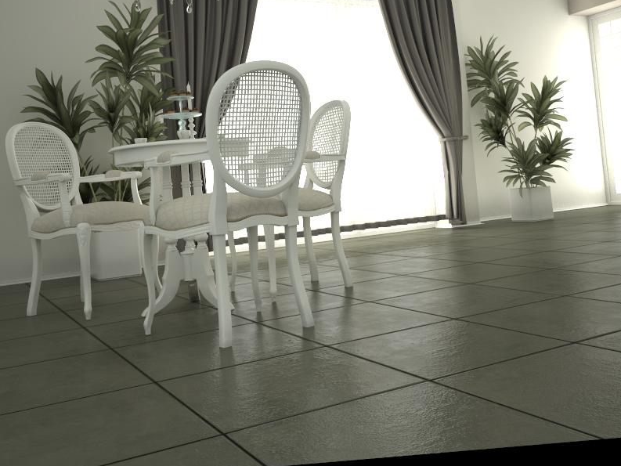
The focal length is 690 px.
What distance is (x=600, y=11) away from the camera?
8602 mm

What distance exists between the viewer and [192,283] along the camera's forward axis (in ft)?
11.7

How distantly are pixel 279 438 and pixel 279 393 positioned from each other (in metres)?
0.35

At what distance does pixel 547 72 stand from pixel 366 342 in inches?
277

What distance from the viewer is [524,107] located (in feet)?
24.9

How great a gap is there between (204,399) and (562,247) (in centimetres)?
354

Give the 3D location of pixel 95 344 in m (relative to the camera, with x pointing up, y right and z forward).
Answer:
(-0.45, -0.86, 2.87)

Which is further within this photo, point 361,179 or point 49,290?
point 361,179

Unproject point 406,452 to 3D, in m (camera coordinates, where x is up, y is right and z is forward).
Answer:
(-0.45, 0.20, 1.51)

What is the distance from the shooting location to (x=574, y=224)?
6591mm

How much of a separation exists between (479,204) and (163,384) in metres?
6.32

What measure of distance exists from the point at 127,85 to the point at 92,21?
0.70 m

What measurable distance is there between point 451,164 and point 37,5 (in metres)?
4.15

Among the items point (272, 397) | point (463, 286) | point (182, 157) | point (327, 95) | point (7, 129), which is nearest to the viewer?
point (272, 397)

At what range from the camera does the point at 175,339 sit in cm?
285

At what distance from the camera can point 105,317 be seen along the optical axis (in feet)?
11.5

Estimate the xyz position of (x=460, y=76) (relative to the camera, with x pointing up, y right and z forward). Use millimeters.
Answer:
(1718, 1659, 7463)

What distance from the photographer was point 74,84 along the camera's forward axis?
18.2 ft

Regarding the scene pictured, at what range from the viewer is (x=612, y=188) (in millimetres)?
8923

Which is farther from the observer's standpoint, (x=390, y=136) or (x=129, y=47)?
(x=390, y=136)

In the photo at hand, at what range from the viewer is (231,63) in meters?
6.02

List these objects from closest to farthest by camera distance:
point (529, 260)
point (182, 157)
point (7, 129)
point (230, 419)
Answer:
1. point (230, 419)
2. point (182, 157)
3. point (529, 260)
4. point (7, 129)

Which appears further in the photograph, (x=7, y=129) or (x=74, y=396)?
(x=7, y=129)
